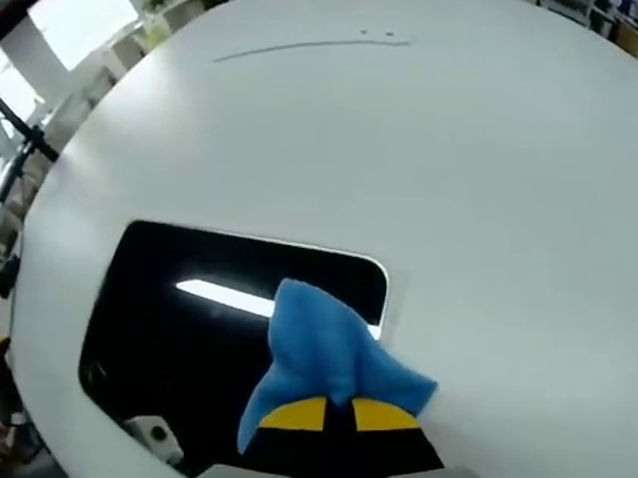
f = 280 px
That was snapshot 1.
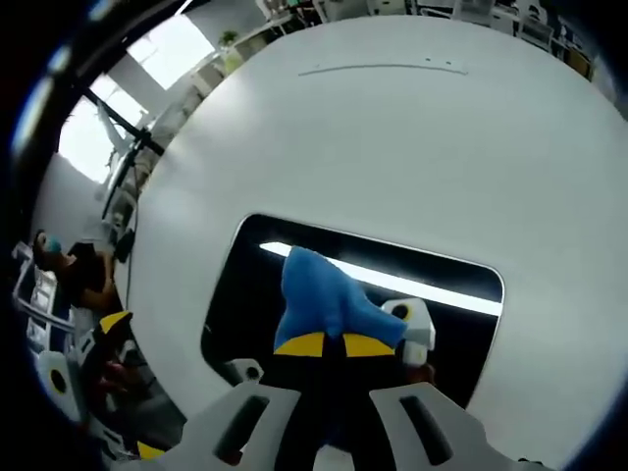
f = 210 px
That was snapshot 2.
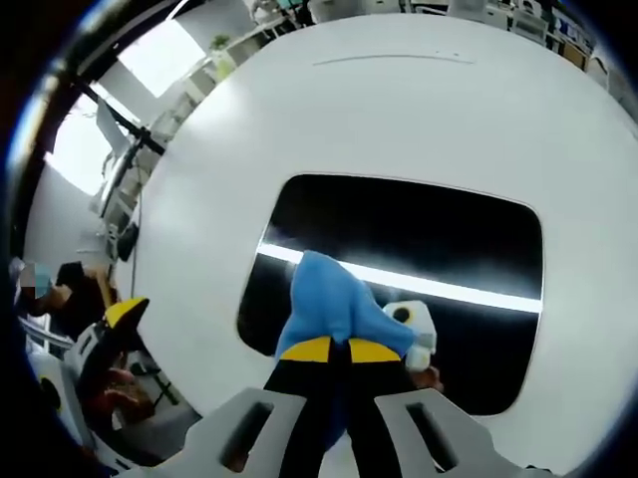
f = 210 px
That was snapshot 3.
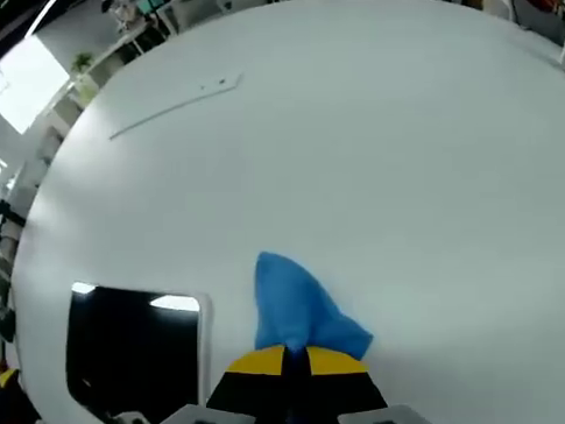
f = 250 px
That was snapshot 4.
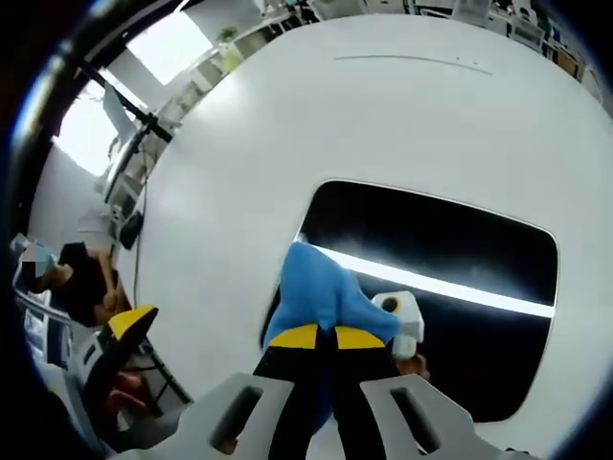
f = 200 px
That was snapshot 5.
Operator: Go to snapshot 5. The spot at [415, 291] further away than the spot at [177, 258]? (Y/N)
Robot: N
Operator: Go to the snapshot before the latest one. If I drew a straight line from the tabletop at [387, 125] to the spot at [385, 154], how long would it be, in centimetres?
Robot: 4.2 cm
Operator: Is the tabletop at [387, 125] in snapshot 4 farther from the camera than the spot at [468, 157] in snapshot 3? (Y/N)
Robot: Y
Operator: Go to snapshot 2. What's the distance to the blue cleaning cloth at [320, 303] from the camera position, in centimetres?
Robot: 11.5 cm
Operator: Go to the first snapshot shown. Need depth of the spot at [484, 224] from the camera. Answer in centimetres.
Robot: 15.2 cm
